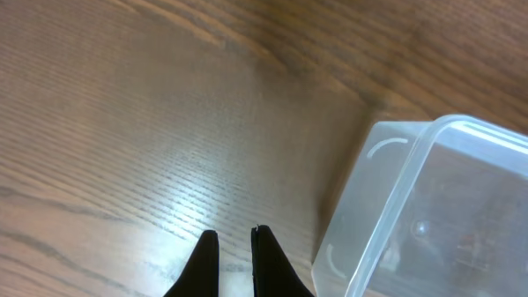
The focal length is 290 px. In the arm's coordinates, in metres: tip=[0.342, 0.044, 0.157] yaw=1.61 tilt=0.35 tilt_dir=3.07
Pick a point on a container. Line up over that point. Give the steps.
Container: pixel (427, 235)
Where the gripper would land: (240, 155)
Offset right in the image ≈ 0.181 m
Offset up in the image ≈ -0.079 m
Image right, in the arm's axes = (cos(yaw), sin(yaw)) = (cos(1.61), sin(1.61)) = (-0.039, 0.999)
Image up, in the arm's axes = (-sin(yaw), cos(yaw)) = (-0.999, -0.039)
Move = offset right × image right + offset up × image up = 0.181 × (-0.039, 0.999) + (-0.079) × (-0.999, -0.039) = (0.072, 0.184) m
Goal = tip + move = (0.342, 0.044) + (0.072, 0.184) = (0.414, 0.228) m
Length of the move = √(0.072² + 0.184²) = 0.198 m
Lined up to begin with (within 0.02 m)? 0.198 ≥ 0.02, so no
